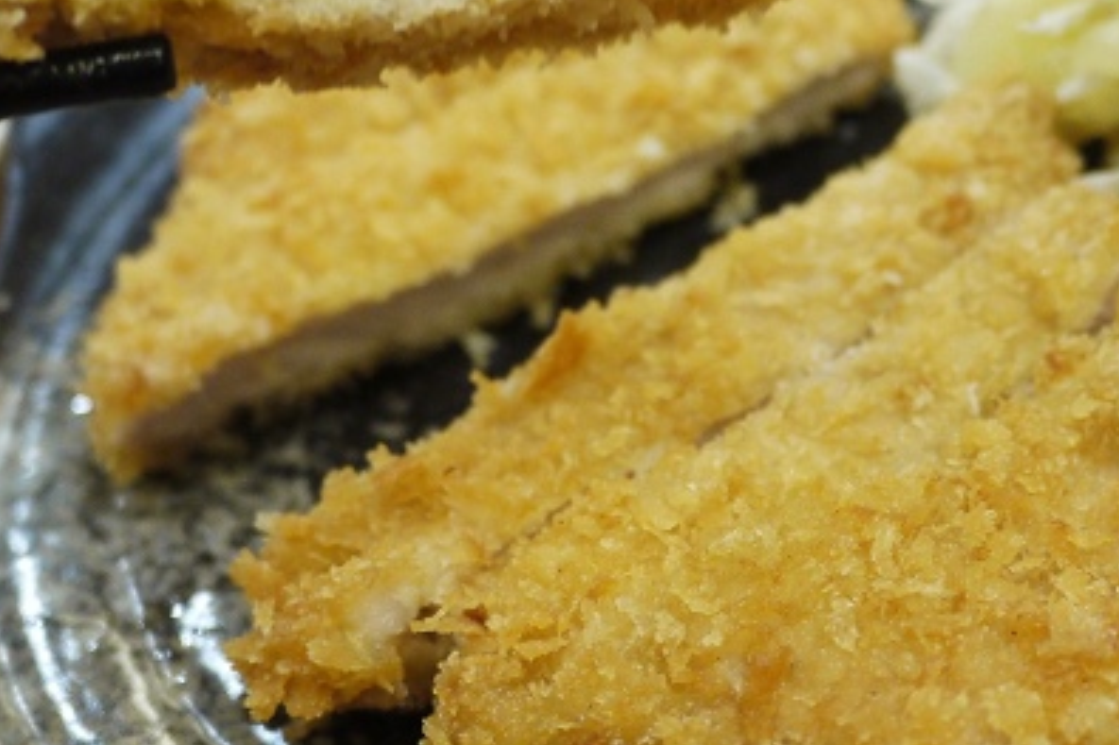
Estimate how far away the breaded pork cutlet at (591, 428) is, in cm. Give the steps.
Endpoints: (247, 692), (1037, 101)
Real size ≈ 13.2 cm
Size in the image = √((1037 − 247)² + (692 − 101)²) = 987 px
Focal length ≈ 1470 px
Depth = focal length × real size / size in the image = 1470 × 13.2 / 987 = 19.7 cm
